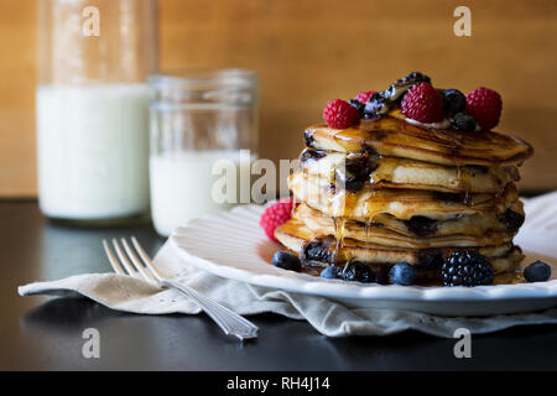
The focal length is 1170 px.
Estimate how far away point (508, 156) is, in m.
0.552
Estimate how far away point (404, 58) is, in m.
0.850
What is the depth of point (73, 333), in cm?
50.0
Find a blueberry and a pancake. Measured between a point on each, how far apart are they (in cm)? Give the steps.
Blueberry: pixel (357, 272), depth ≈ 53.9 cm
Pancake: pixel (381, 254), depth ≈ 54.6 cm
Gap in the image plane ≈ 1.5 cm
Depth gap = 54.6 - 53.9 = 0.7 cm
Straight-line distance = sqrt(gap in the image plane^2 + depth gap^2) = sqrt(1.5^2 + 0.7^2) = 1.7 cm
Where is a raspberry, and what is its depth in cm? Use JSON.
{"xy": [276, 215], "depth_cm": 63.0}
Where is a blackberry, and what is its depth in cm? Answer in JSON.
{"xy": [467, 269], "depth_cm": 52.8}
